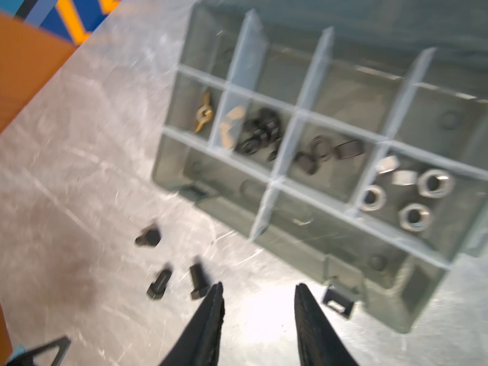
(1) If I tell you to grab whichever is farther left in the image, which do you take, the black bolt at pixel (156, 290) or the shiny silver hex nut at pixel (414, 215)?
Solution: the black bolt
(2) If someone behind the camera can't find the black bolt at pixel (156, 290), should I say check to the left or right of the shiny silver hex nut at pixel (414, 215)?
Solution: left
